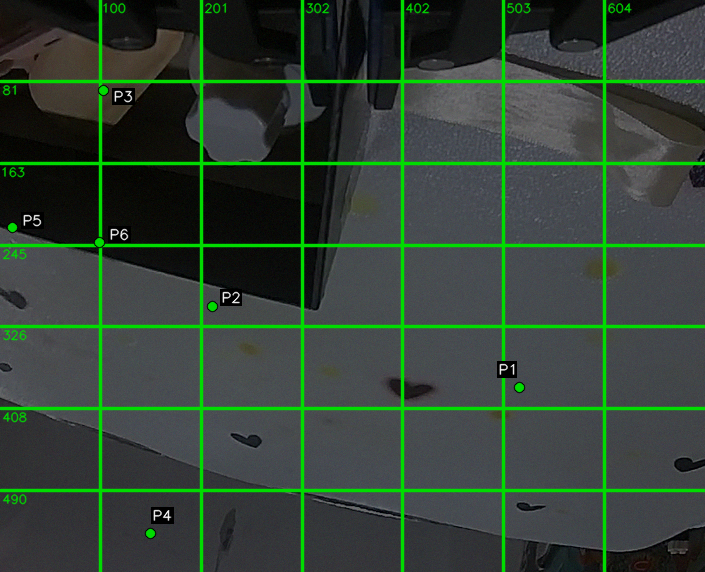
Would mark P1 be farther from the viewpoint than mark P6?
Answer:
yes
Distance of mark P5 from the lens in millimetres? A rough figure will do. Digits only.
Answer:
216
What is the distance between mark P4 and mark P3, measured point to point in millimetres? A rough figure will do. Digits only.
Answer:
1097
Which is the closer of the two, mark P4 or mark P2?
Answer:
mark P2
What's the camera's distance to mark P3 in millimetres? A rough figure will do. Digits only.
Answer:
208
